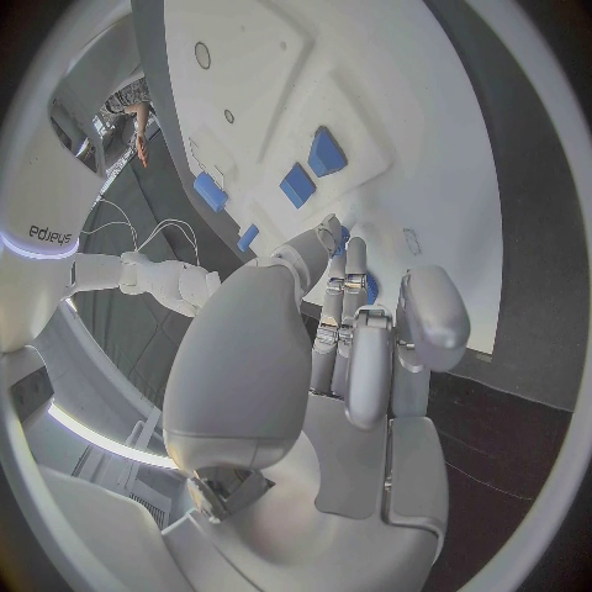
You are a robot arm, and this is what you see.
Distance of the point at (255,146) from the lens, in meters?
About 0.125 meters.
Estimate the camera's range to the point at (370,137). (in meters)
About 0.068 meters.
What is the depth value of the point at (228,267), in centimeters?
About 118.8 centimeters.
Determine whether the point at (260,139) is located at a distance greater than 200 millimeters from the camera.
No.
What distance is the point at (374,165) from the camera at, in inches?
About 3.1 inches.
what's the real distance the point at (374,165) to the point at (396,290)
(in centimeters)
About 10.9 centimeters.
